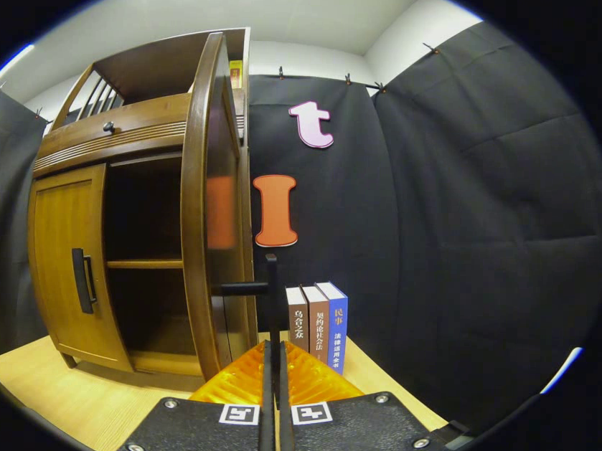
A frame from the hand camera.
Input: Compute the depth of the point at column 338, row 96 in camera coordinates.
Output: about 1103 millimetres
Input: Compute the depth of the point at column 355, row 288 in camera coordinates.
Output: about 1011 millimetres
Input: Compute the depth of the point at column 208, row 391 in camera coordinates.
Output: about 69 millimetres
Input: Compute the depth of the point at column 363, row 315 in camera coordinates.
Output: about 1004 millimetres
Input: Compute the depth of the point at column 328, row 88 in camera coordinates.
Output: about 1104 millimetres
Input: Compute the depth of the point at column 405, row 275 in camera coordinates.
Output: about 997 millimetres
